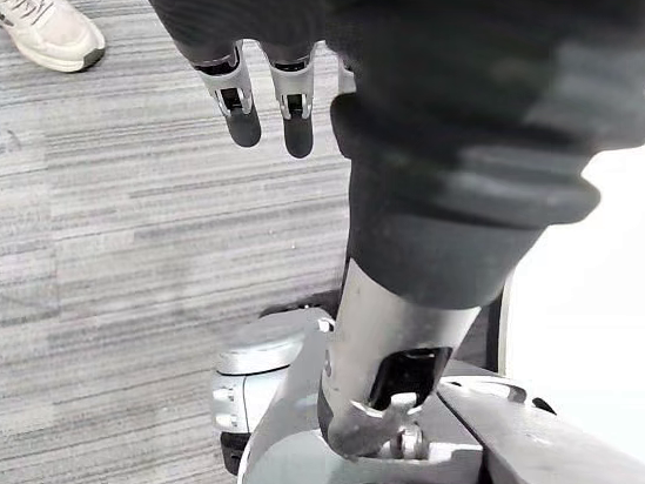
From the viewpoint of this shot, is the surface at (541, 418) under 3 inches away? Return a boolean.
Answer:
false
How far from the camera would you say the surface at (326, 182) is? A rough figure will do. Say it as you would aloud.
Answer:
twenty-five inches
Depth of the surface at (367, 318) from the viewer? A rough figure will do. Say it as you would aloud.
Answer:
three inches
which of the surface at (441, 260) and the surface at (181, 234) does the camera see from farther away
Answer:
the surface at (181, 234)
